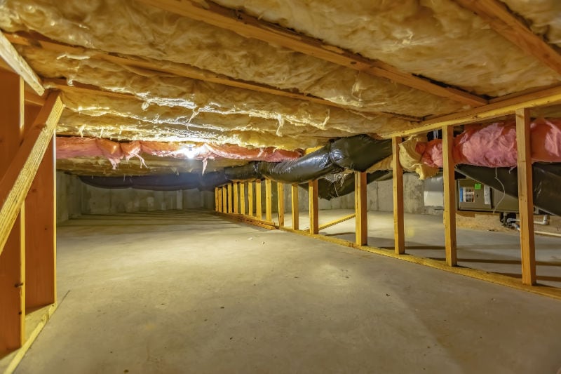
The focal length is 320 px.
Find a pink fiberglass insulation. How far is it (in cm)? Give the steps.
Pixel: (162, 151)
Endpoints: (57, 147), (299, 156)
Size in pixels = sqrt((299 - 57)^2 + (156 - 147)^2) = 242 px
Physical size ≈ 275.7 cm
Depth = focal length * physical size / size in pixels = 320 * 275.7 / 242 = 364.6 cm
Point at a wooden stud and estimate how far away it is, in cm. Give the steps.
Pixel: (526, 197)
Endpoints: (522, 109), (530, 284)
Size in pixels = sqrt((530 - 522)^2 + (284 - 109)^2) = 175 px
Physical size ≈ 123.5 cm
Depth = focal length * physical size / size in pixels = 320 * 123.5 / 175 = 225.8 cm
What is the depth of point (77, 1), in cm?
136.5
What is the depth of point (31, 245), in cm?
196.6
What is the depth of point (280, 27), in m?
1.530
